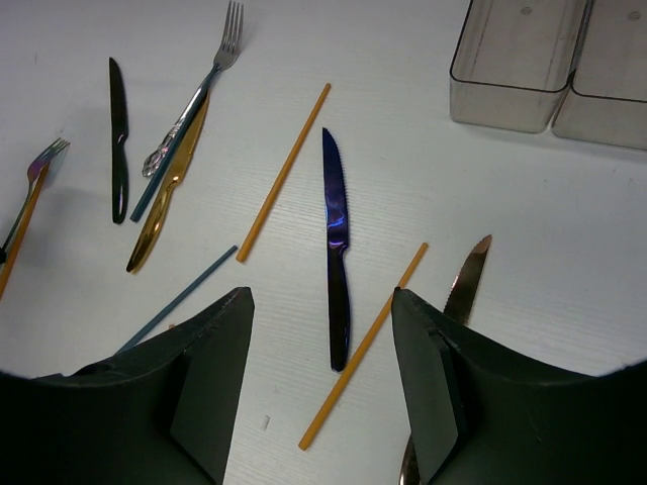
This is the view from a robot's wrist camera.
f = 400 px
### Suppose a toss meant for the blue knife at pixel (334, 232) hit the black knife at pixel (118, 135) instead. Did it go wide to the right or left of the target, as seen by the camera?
Left.

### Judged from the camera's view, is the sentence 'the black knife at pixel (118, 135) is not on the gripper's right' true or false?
True.

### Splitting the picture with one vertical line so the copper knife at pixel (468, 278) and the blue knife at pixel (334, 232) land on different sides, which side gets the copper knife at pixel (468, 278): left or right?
Right.

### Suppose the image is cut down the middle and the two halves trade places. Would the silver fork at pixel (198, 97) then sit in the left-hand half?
No.

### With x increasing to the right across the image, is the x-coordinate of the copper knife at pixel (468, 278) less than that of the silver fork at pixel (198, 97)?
No.

